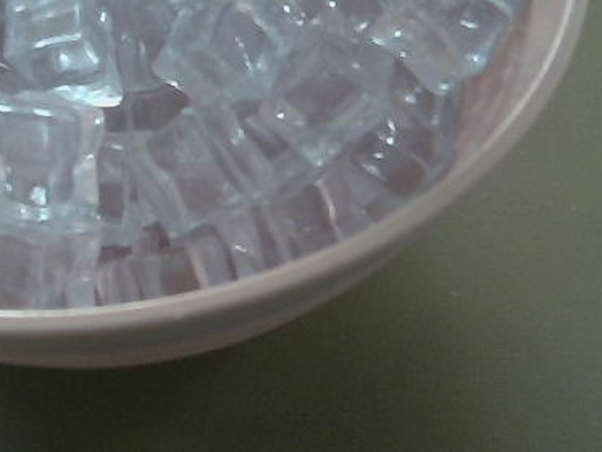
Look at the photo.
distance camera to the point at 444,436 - 19.8 cm
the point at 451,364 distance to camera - 20.8 cm
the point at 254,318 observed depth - 12.8 cm
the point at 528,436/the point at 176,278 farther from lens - the point at 528,436
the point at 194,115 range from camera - 14.9 cm
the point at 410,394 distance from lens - 20.3 cm
